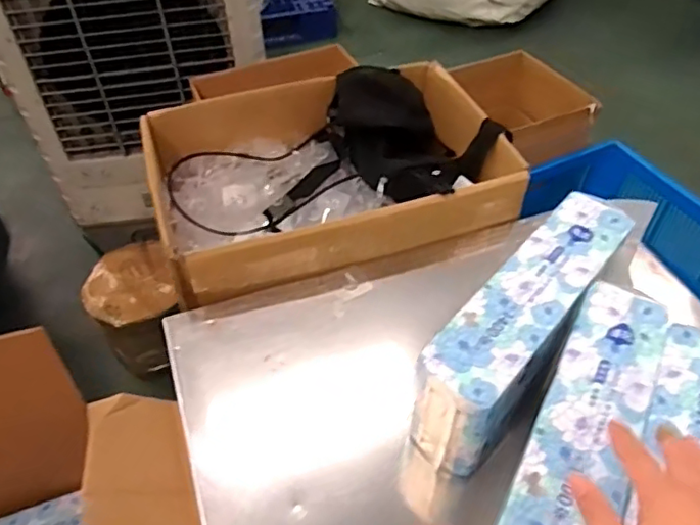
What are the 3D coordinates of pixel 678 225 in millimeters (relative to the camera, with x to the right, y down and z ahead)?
(841, -96, 1550)

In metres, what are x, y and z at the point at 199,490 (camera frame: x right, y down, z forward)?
(-0.172, 0.261, 0.691)

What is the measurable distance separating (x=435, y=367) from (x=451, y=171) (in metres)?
0.509

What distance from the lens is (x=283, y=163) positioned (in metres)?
1.103

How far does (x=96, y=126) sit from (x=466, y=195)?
102.3cm

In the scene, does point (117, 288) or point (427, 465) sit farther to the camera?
point (117, 288)

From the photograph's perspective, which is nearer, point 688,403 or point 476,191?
point 688,403

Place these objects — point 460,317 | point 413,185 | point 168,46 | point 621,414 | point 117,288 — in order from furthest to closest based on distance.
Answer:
point 117,288 > point 168,46 > point 413,185 > point 460,317 > point 621,414

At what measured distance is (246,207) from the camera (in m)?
1.013

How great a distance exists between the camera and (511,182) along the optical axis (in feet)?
3.014

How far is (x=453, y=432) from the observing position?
63.8cm

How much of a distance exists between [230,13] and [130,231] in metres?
0.725

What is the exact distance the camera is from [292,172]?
1098 millimetres

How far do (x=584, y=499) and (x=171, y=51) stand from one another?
4.372 ft

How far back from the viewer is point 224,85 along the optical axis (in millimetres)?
1374

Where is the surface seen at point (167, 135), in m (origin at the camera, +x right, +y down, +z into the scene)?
(-0.328, -0.228, 1.082)

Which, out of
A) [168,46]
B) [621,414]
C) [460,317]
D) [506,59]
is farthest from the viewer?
[506,59]

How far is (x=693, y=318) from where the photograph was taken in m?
0.881

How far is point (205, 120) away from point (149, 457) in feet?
2.126

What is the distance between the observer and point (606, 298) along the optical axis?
662mm

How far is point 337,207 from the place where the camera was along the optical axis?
103.2cm

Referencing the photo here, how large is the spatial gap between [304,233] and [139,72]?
82.4 centimetres

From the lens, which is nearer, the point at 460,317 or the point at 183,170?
the point at 460,317
